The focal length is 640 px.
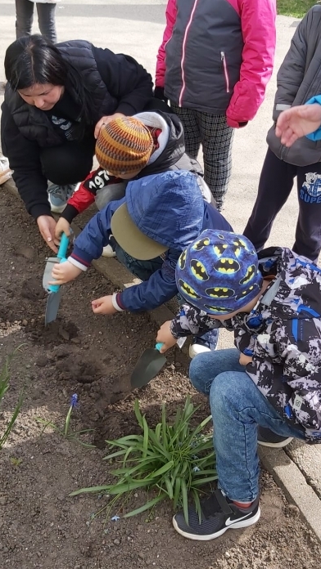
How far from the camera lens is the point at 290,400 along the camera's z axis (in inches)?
66.1

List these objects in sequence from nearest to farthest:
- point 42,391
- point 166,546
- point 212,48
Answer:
1. point 166,546
2. point 42,391
3. point 212,48

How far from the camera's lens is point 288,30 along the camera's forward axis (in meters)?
6.79

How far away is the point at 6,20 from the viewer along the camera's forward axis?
6106 mm

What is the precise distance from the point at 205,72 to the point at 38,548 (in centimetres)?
210

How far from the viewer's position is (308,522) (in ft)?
6.75

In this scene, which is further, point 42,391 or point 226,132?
point 226,132

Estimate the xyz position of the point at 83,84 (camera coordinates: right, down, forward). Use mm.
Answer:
(-337, -882, 2820)

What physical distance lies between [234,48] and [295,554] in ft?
6.91

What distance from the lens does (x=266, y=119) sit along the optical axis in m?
4.84

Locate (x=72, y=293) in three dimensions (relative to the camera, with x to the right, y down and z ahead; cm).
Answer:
(-40, 4, 291)

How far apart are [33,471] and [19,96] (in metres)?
1.57

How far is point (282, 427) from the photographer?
6.21 ft

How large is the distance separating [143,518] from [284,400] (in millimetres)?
664

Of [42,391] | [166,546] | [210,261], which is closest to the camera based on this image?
[210,261]

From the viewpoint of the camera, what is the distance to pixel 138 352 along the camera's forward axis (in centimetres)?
262

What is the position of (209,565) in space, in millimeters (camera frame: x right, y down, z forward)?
(147, 845, 1954)

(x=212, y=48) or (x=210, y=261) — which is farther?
(x=212, y=48)

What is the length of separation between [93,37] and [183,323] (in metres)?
4.69

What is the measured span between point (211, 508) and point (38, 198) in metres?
1.58

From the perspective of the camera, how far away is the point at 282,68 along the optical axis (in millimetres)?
2677

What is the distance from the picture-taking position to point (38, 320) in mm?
2688

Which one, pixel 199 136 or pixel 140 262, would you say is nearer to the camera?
pixel 140 262
